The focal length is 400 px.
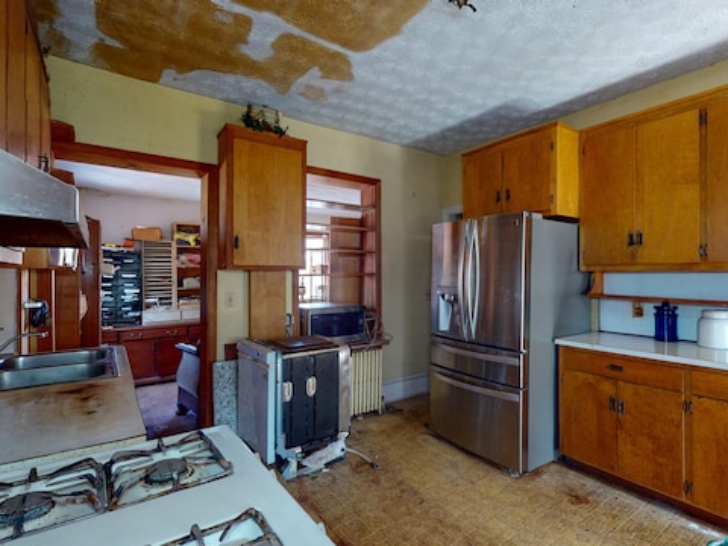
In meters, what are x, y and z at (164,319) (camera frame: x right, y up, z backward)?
(-2.55, -0.60, -5.38)

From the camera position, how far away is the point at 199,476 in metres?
1.09

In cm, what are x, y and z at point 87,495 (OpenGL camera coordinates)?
(-64, -52, -98)

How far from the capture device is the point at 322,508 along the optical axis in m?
2.27

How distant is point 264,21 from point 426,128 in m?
1.79

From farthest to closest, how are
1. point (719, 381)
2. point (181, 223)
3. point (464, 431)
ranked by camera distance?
point (181, 223) > point (464, 431) > point (719, 381)

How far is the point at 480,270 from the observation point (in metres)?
2.72

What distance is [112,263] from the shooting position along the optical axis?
5297 mm

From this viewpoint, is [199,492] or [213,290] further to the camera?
[213,290]

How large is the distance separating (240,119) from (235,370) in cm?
194

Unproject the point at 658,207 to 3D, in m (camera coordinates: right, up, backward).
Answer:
(1.82, 0.41, -2.28)

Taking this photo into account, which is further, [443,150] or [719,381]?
[443,150]

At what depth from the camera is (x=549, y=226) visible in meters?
2.58

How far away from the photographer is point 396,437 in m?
3.15

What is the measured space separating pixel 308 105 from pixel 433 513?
9.57 feet

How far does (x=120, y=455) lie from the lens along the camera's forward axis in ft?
3.81

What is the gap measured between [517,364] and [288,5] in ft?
7.79

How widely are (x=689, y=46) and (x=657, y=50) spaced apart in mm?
158

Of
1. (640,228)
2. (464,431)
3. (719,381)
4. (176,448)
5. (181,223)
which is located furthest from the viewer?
(181,223)

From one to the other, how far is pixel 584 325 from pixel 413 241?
188cm

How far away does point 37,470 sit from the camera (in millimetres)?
1127

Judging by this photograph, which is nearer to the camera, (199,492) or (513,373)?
(199,492)

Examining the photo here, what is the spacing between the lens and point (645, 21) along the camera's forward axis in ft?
6.24
